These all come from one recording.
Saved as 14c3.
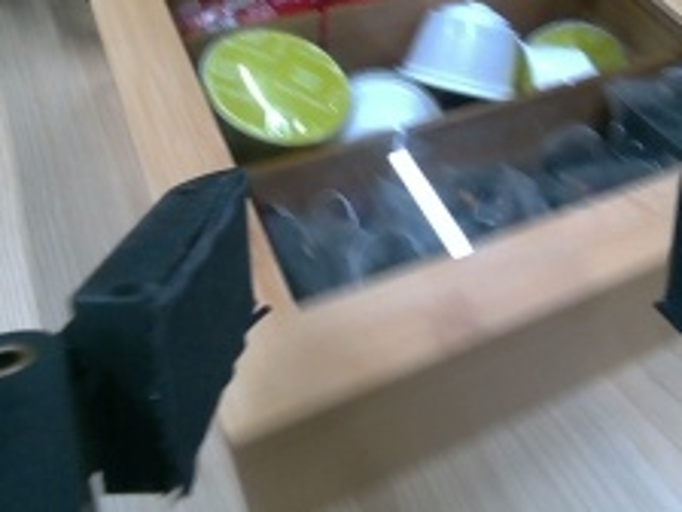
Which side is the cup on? right
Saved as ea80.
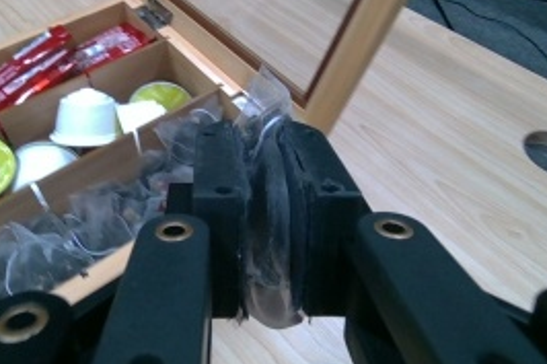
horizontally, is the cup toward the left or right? left
